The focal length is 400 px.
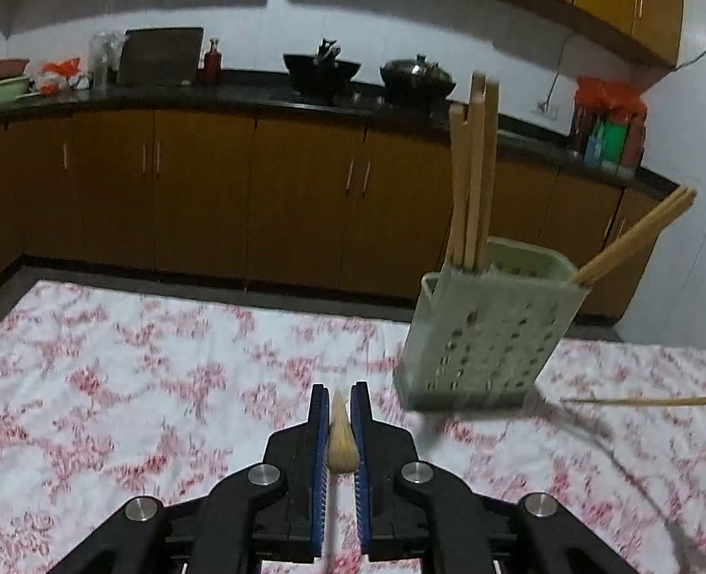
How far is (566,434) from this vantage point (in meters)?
0.328

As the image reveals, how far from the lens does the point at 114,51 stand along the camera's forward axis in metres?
1.395

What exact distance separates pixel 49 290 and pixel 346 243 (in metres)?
1.183

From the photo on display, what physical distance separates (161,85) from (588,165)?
6.285ft

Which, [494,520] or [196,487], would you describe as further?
[196,487]

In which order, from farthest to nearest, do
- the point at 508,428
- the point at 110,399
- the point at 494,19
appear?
the point at 494,19
the point at 508,428
the point at 110,399

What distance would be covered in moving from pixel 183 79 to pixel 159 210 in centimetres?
69.8

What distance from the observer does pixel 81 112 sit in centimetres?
112.2

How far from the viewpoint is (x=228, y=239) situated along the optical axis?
144.1 centimetres

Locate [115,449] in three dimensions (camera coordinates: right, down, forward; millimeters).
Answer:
(-170, 117, 233)

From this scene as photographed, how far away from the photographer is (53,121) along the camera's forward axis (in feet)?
3.659

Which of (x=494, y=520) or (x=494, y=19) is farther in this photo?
(x=494, y=19)

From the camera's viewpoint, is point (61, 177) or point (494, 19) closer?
point (61, 177)

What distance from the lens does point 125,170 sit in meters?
1.258

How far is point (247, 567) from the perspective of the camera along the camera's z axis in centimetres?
4.9

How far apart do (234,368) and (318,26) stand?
5.717ft

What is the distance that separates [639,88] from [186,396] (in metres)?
2.518

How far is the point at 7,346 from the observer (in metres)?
0.277

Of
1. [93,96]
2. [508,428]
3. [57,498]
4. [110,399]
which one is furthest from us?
[93,96]

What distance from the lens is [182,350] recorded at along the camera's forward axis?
342mm

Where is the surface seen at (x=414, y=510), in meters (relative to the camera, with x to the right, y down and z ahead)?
(0.012, 0.043, 0.067)

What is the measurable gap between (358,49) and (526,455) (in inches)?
70.88

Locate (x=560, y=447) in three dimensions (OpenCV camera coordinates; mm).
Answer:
(195, 147, 313)
